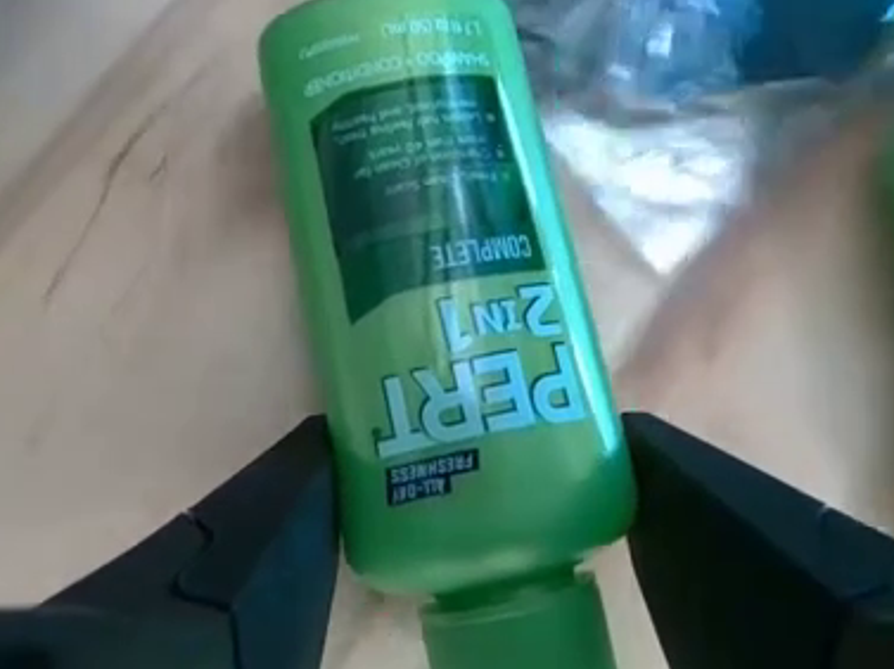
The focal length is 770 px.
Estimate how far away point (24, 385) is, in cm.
11.4
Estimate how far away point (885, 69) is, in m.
0.143
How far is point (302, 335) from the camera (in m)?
0.122
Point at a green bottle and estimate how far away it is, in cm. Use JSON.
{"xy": [468, 402], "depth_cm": 9.1}
